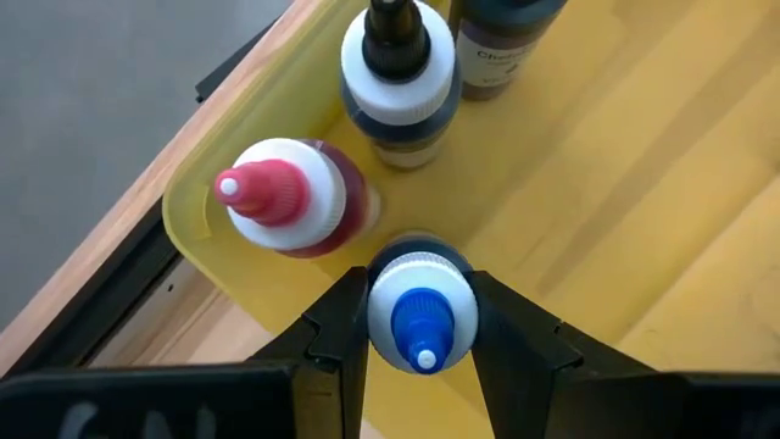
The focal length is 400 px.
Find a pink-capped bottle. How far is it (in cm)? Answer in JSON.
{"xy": [299, 196], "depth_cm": 8.6}
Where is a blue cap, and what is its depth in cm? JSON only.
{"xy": [423, 321], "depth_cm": 8.0}
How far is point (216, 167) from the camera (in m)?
0.14
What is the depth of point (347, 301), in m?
0.08
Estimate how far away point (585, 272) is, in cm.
18.3
